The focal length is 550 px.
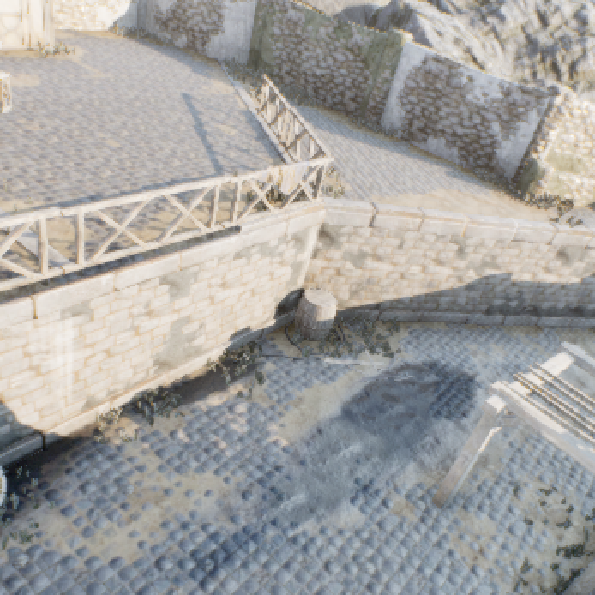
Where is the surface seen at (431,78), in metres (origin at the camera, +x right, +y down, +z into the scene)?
(4.68, -7.51, 20.03)

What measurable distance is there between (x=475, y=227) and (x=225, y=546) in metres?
10.8

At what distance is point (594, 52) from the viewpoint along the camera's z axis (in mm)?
24419

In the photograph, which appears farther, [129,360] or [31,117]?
[31,117]

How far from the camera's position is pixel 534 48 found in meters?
24.6

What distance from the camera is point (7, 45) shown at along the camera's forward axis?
1893 centimetres

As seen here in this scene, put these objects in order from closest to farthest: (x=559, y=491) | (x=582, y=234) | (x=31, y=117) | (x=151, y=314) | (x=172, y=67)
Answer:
(x=151, y=314) < (x=559, y=491) < (x=31, y=117) < (x=582, y=234) < (x=172, y=67)

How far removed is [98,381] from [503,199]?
44.8 ft

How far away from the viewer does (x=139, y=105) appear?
1731 cm

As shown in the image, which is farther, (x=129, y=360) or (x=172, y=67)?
(x=172, y=67)

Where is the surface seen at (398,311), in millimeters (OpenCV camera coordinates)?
(3034, 491, 16417)

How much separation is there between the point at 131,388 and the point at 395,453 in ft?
19.1

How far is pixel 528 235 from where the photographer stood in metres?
16.1

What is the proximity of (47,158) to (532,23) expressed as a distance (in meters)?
22.4

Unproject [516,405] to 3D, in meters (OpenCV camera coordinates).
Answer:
(3.69, 1.85, 9.04)

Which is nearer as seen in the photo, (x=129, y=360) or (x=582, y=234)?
(x=129, y=360)

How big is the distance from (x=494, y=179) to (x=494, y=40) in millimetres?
9050

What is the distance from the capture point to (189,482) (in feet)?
32.6

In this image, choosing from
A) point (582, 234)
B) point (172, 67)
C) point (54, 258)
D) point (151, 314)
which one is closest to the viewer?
point (54, 258)

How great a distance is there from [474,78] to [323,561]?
16434 millimetres

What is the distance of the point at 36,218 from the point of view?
7916mm

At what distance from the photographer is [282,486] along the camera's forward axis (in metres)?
10.3

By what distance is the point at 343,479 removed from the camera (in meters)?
10.8
